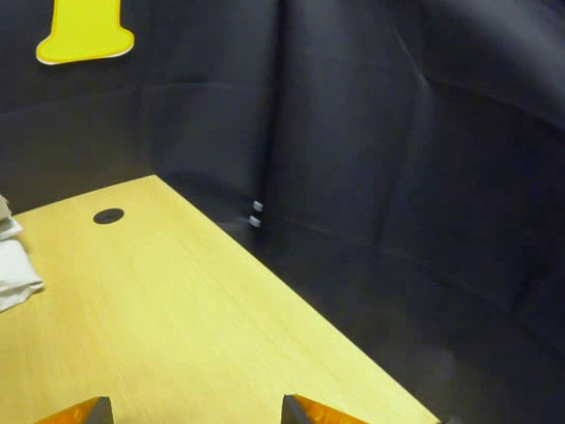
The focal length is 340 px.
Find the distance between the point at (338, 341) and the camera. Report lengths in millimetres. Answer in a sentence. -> The point at (338, 341) sits 292 mm from the camera.
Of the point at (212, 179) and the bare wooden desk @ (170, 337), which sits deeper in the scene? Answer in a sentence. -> Given the point at (212, 179) and the bare wooden desk @ (170, 337), the farther one from the lens is the point at (212, 179).
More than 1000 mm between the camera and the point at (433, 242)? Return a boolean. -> False
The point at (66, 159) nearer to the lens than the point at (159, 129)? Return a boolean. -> True
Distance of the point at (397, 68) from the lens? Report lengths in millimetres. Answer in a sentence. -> Seen from the camera, the point at (397, 68) lies at a depth of 444 mm.
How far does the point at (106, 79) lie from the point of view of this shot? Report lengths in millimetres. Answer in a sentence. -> The depth at the point at (106, 79) is 476 mm.
